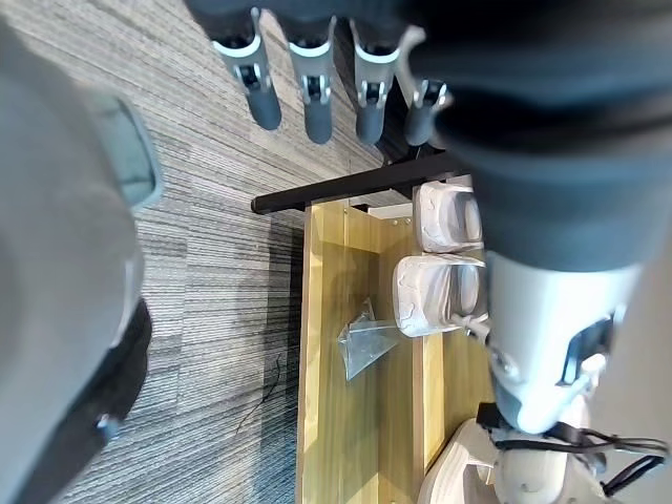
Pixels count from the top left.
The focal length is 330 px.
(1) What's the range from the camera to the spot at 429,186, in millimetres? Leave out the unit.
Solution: 382
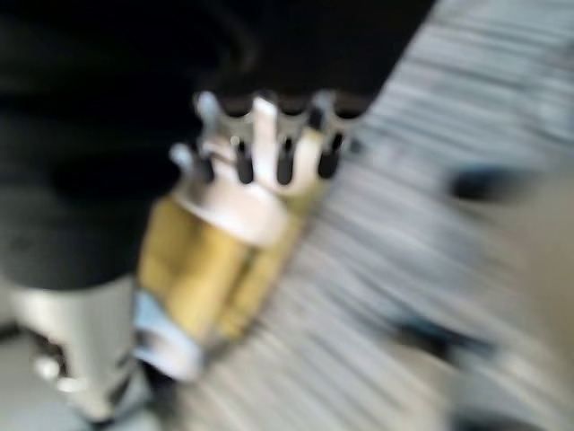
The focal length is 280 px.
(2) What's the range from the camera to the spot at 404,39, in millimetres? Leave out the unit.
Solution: 68
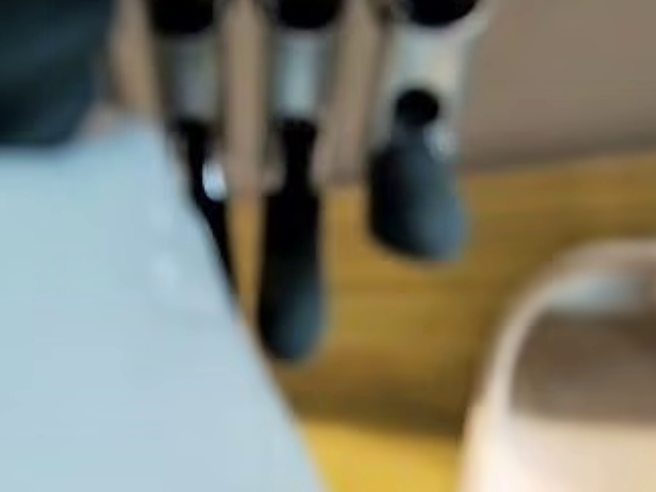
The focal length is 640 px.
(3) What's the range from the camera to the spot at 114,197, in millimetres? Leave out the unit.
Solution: 78
